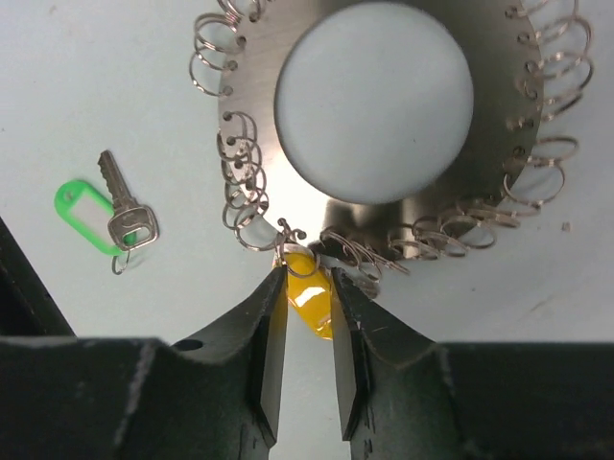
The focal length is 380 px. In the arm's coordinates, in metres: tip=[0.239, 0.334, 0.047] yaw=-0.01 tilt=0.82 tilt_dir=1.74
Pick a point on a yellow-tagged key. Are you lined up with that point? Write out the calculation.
Yellow-tagged key: pixel (308, 292)
Where the gripper would land if lowered straight down: (319, 262)
Gap right in the image ≈ -0.006 m
Gap up in the image ≈ -0.014 m
Image right, in the arm's axes = (cos(yaw), sin(yaw)) = (cos(-0.01), sin(-0.01)) = (1.000, -0.010)
Image up, in the arm's axes = (-sin(yaw), cos(yaw)) = (0.010, 1.000)
Move = gap right × image right + gap up × image up = -0.006 × (1.000, -0.010) + (-0.014) × (0.010, 1.000) = (-0.006, -0.014) m
Target = tip + move = (0.239, 0.334) + (-0.006, -0.014) = (0.233, 0.320) m
Distance to move = √((-0.006)² + (-0.014)²) = 0.015 m
Lined up (within 0.02 m)? 0.015 < 0.02, so yes
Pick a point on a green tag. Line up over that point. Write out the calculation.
Green tag: pixel (82, 206)
Where the gripper would land if lowered straight down: (319, 262)
Gap right in the image ≈ -0.128 m
Gap up in the image ≈ 0.027 m
Image right, in the arm's axes = (cos(yaw), sin(yaw)) = (cos(-0.01), sin(-0.01)) = (1.000, -0.010)
Image up, in the arm's axes = (-sin(yaw), cos(yaw)) = (0.010, 1.000)
Move = gap right × image right + gap up × image up = -0.128 × (1.000, -0.010) + 0.027 × (0.010, 1.000) = (-0.128, 0.028) m
Target = tip + move = (0.239, 0.334) + (-0.128, 0.028) = (0.111, 0.362) m
Distance to move = √((-0.128)² + 0.028²) = 0.131 m
Lined up already (within 0.02 m)? 0.131 ≥ 0.02, so no
